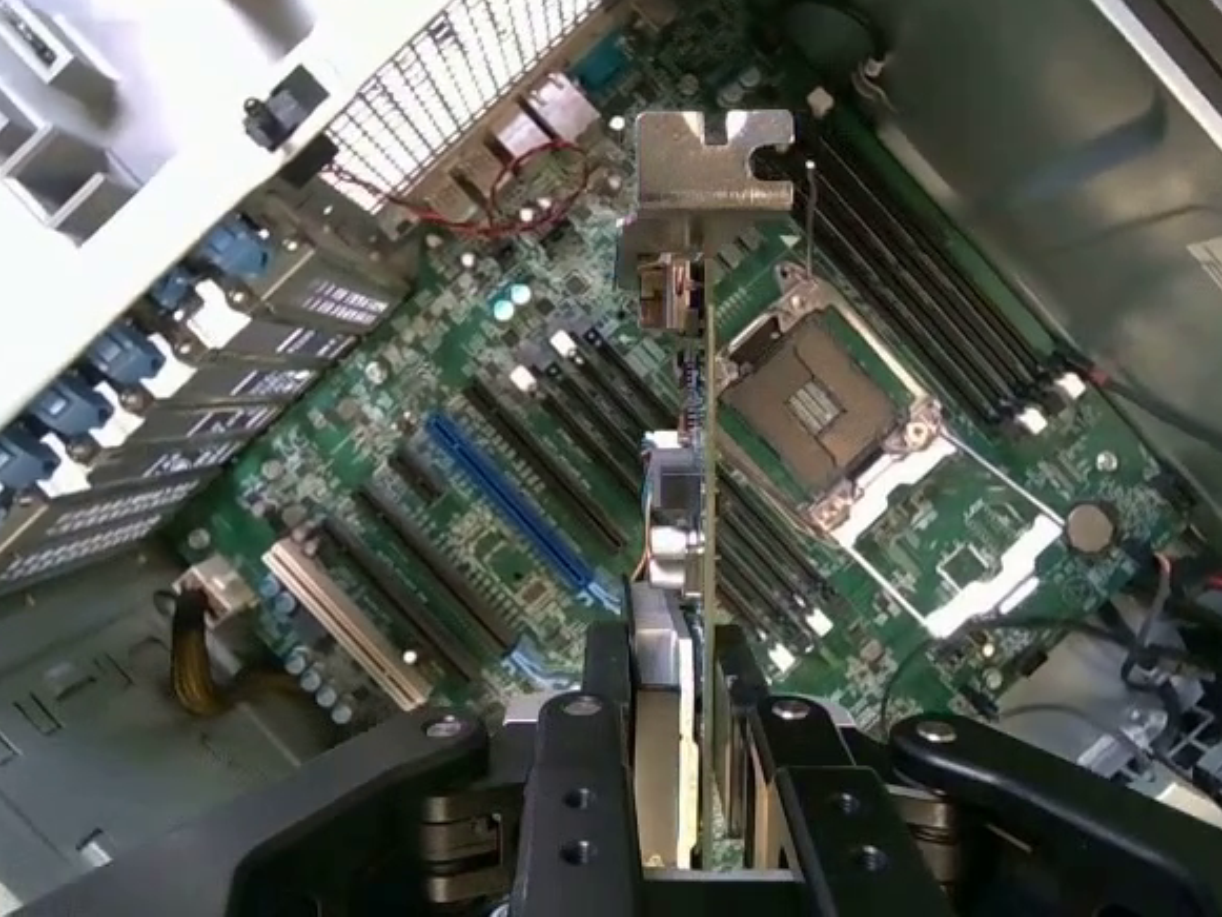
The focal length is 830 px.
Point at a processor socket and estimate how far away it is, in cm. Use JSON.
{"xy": [810, 402], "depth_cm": 33.2}
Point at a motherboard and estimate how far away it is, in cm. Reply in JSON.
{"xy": [924, 474], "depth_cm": 32.2}
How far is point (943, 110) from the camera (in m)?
0.284
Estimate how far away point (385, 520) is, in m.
0.328
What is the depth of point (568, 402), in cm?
33.2
